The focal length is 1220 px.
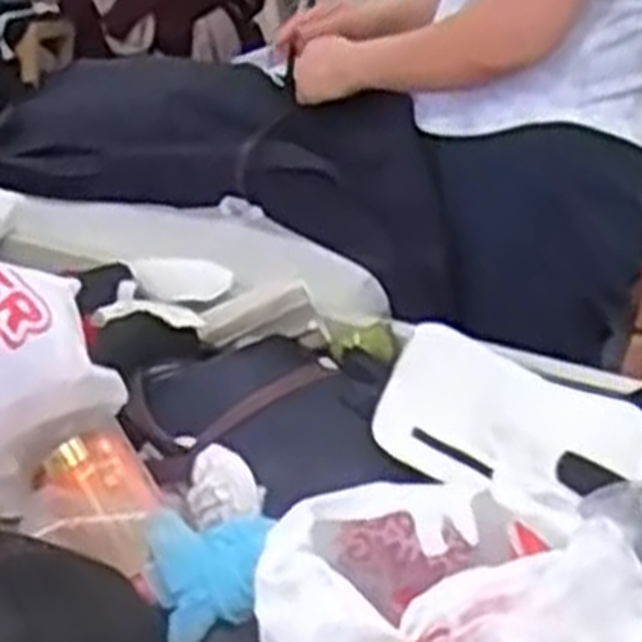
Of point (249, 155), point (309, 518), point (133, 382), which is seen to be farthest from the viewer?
point (249, 155)

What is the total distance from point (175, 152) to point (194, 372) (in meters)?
0.469

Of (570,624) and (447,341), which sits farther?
(447,341)

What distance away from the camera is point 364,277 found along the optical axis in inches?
47.45

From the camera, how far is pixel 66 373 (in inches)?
30.83

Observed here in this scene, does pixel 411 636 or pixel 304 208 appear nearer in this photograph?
pixel 411 636

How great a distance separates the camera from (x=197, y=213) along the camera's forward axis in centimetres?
127.9

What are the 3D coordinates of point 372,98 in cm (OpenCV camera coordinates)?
(5.8, -25.2, 137.4)

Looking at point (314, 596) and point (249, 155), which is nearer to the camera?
point (314, 596)

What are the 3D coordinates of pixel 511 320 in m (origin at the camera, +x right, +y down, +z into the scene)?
(0.210, -0.001, 1.361)

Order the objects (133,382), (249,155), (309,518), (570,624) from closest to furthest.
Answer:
(570,624) < (309,518) < (133,382) < (249,155)

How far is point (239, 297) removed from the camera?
42.11 inches

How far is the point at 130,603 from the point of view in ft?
2.162

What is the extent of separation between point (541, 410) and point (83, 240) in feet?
1.653

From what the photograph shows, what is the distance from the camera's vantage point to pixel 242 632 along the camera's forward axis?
0.753 m

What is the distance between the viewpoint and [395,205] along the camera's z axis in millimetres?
1327

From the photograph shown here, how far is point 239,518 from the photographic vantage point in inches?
32.76

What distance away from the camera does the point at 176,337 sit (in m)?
1.023

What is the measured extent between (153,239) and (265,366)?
359 mm

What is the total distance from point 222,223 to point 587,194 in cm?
39.9

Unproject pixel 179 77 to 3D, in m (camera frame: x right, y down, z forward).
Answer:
(-0.164, -0.283, 1.399)

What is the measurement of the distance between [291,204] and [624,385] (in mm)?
436

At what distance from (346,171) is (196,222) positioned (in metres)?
0.166
